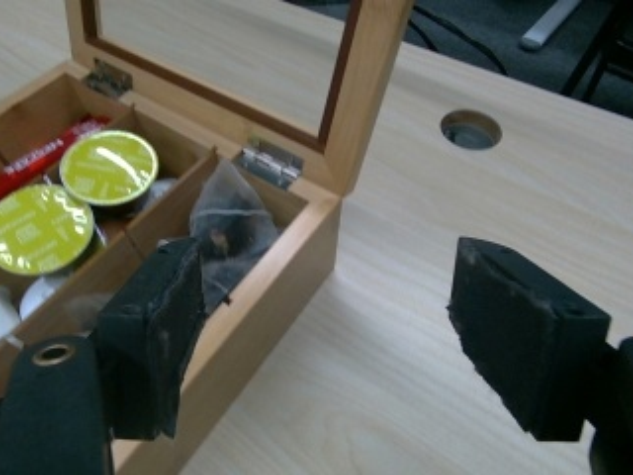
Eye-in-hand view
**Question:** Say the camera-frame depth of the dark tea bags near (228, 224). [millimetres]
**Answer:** It's roughly 223 mm from the lens.

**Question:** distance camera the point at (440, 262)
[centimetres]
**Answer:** Roughly 29.3 cm.

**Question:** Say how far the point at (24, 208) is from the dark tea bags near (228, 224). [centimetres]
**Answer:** Approximately 11.0 cm.

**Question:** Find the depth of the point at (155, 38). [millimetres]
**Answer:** Maybe 276 mm.

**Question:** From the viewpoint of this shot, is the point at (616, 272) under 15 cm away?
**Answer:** no

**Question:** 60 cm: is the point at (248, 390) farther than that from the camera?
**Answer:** no

